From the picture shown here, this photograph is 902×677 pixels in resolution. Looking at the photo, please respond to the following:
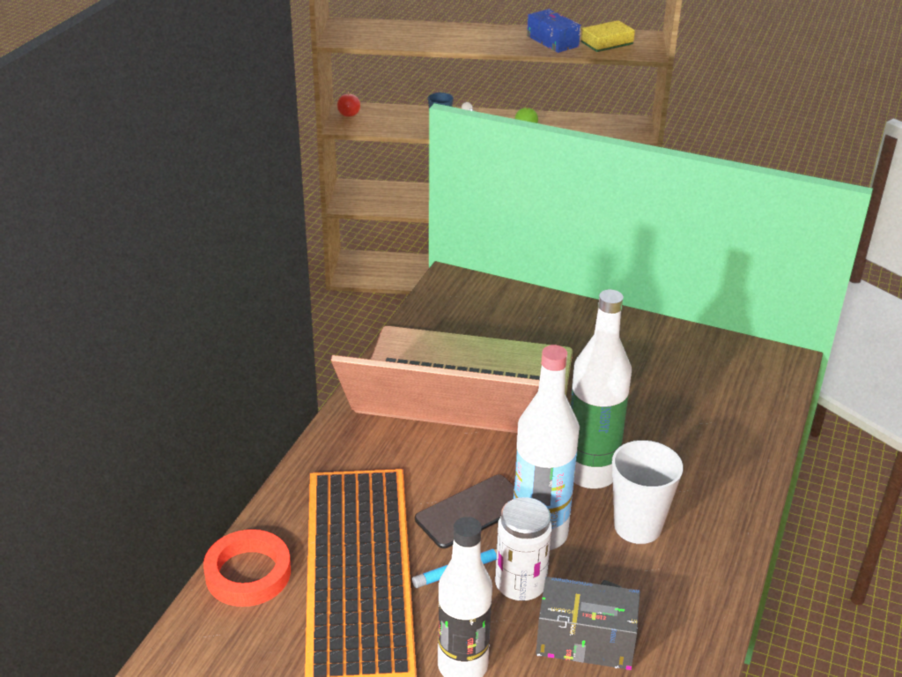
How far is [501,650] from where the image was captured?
1.444 meters

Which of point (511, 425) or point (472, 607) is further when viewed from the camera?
point (511, 425)

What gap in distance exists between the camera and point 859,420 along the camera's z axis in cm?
231.7

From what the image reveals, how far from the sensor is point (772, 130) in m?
4.291

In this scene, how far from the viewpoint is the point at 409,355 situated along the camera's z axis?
1.887 meters

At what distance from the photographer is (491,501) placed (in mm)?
1635

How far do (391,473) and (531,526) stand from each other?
0.962 feet

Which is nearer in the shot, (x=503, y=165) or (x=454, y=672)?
(x=454, y=672)

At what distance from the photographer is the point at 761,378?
187.3 cm

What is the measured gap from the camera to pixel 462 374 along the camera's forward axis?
1589mm

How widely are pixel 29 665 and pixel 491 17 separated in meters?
3.932

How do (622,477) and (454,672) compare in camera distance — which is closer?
(454,672)

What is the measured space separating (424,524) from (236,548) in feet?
0.816

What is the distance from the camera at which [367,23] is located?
3123 mm

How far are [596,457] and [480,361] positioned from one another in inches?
12.34

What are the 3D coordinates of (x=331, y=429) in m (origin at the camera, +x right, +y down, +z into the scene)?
(-0.176, 0.135, 1.761)

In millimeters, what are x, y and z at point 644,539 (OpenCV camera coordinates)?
(256, 266, 1580)
